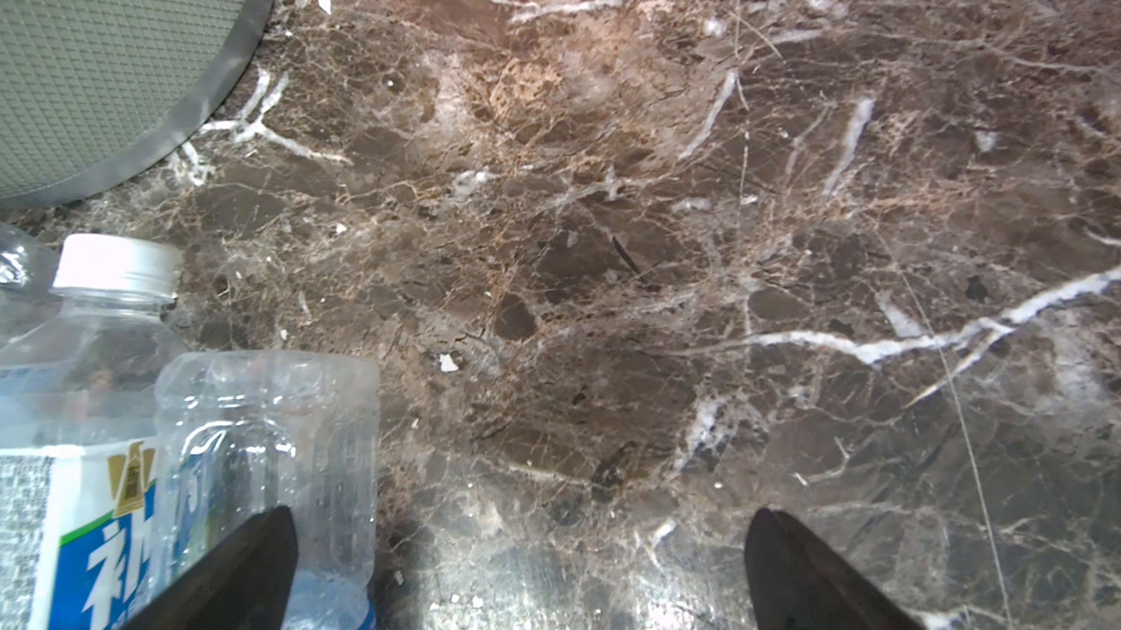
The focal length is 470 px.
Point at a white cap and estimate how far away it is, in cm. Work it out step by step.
Location: (112, 263)
Edge pixels: (113, 290), (117, 236)
Apparent size = √((117 - 113)² + (290 - 236)²) = 54 px
Actual size ≈ 1.7 cm
Depth = focal length × actual size / apparent size = 470 × 1.7 / 54 = 14.8 cm
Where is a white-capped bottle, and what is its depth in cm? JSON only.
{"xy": [14, 579], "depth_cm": 11.7}
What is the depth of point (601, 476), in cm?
17.3
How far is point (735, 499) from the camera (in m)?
0.169
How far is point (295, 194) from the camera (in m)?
0.198
